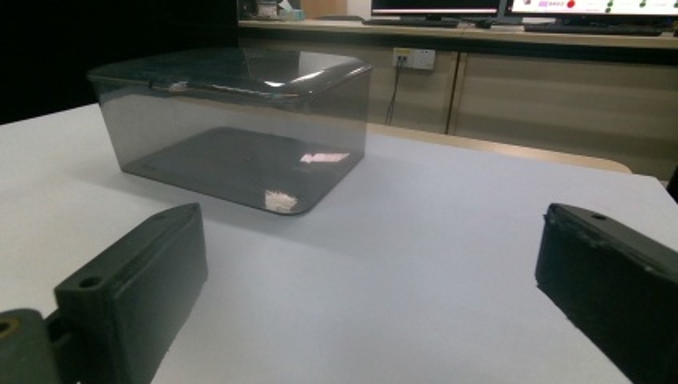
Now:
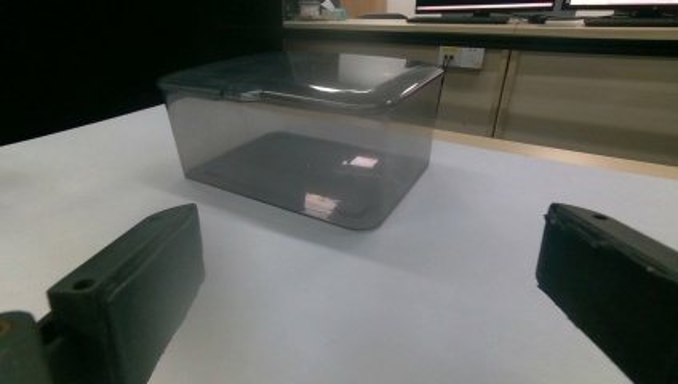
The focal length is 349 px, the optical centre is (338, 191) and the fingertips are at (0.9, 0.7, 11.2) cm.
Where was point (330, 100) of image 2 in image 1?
[253, 90]
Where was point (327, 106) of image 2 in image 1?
[249, 95]
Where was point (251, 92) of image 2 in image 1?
[179, 82]
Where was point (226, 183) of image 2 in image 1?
[163, 175]
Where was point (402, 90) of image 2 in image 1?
[325, 81]
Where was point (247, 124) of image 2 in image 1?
[178, 115]
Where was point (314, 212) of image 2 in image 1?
[246, 199]
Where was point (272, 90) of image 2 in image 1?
[197, 81]
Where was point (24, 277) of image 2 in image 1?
out of view
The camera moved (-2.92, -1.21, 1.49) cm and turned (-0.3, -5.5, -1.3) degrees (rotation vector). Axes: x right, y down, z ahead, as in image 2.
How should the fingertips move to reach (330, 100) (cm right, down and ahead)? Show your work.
Match in image 1: (253, 90)
Lens distortion: small
With the camera's turn undone = (253, 90) rotated by (0.3, 5.5, 1.3) degrees = (290, 88)
Disparity in x = 290 − 330 = -40 px
Pixels from centre = 290 − 338 = -48 px
Depth = (focal length × move right − pixels from centre × move ahead) ÷ disparity = (349 × (-2.92) − (-48) × 1.49) ÷ (-40) = (-1019.08 − (-71.52)) ÷ (-40) = -947.56 ÷ (-40) = 23.7 cm
Right of the camera = (x − centre x) × depth ÷ focal length = (330 − 338) × 23.7 ÷ 349 = -0.5 cm
Down from the camera = (y − centre y) × depth ÷ focal length = (100 − 191) × 23.7 ÷ 349 = -6.2 cm
Offset = (right, down, depth) − fingertips = (-0.5, -6.2, 23.7) − (0.9, 0.7, 11.2) = (-1.4, -6.9, 12.5) cm
If I closed now, would that point be between the fingertips? no
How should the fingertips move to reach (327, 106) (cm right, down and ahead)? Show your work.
Match in image 1: (249, 95)
Lens distortion: small
With the camera's turn undone = (249, 95) rotated by (0.3, 5.5, 1.3) degrees = (286, 93)
Disparity in x = 286 − 327 = -41 px
Pixels from centre = 286 − 338 = -52 px
Depth = (focal length × move right − pixels from centre × move ahead) ÷ disparity = (349 × (-2.92) − (-52) × 1.49) ÷ (-41) = (-1019.08 − (-77.48)) ÷ (-41) = -941.6 ÷ (-41) = 23.0 cm
Right of the camera = (x − centre x) × depth ÷ focal length = (327 − 338) × 23.0 ÷ 349 = -0.7 cm
Down from the camera = (y − centre y) × depth ÷ focal length = (106 − 191) × 23.0 ÷ 349 = -5.6 cm
Offset = (right, down, depth) − fingertips = (-0.7, -5.6, 23.0) − (0.9, 0.7, 11.2) = (-1.6, -6.3, 11.8) cm
If I closed now, would that point be between the fingertips? no
